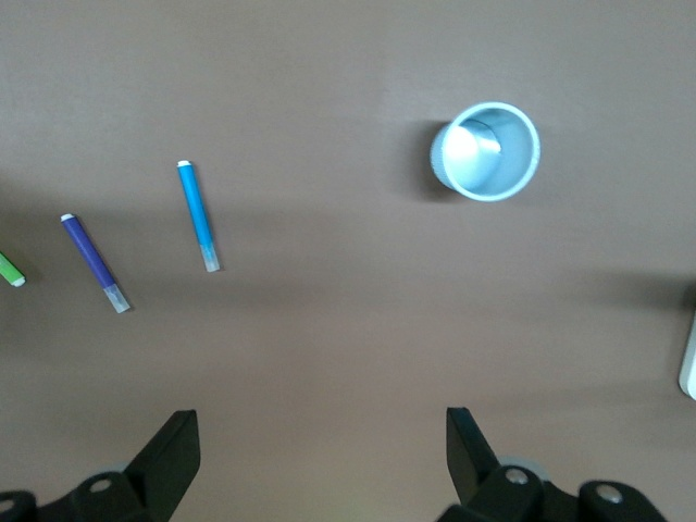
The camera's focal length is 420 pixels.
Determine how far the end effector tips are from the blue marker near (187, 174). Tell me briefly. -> Around 0.393 meters, I'd say.
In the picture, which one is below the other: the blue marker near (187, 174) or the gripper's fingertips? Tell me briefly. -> The gripper's fingertips appear below the blue marker near (187, 174) in the picture.
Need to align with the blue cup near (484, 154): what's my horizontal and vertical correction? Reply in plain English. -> 0.165 meters to the right and 0.144 meters up to line up with the blue cup near (484, 154).
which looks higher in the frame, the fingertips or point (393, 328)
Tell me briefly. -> In the frame, point (393, 328) appears higher than the fingertips.
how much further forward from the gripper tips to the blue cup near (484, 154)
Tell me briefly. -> Roughly 0.326 meters ahead of the tips.
